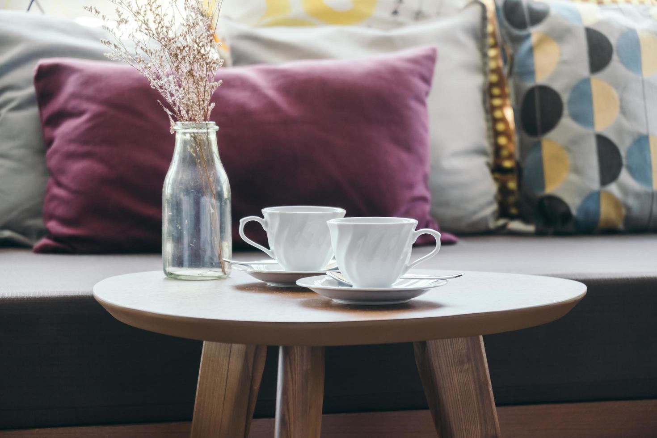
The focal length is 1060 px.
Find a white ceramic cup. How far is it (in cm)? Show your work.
Position in the image: (376, 249)
Edge pixels: (334, 250), (439, 246)
Size in the image = sqrt((439 - 334)**2 + (250 - 246)**2) = 105 px
Physical size ~ 9.8 cm
Distance = focal length * physical size / size in the image = 1060 * 9.8 / 105 = 98.9 cm
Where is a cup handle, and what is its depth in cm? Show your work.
Position in the image: (430, 253)
Edge pixels: (405, 272), (433, 229)
Size in the image = sqrt((433 - 405)**2 + (272 - 229)**2) = 51 px
Physical size ~ 5.0 cm
Distance = focal length * physical size / size in the image = 1060 * 5.0 / 51 = 103.9 cm
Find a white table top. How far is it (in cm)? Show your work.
Position in the image: (326, 317)
Edge pixels: (109, 309), (582, 293)
Size in the image = sqrt((582 - 109)**2 + (309 - 293)**2) = 473 px
Physical size ~ 42.8 cm
Distance = focal length * physical size / size in the image = 1060 * 42.8 / 473 = 95.9 cm
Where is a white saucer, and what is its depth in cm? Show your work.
Position in the image: (368, 293)
Edge pixels: (296, 283), (446, 283)
Size in the image = 446 - 296 = 150 px
Physical size ~ 13.7 cm
Distance = focal length * physical size / size in the image = 1060 * 13.7 / 150 = 96.8 cm
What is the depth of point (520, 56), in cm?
182.6
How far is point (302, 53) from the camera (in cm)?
180.8
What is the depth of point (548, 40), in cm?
180.6
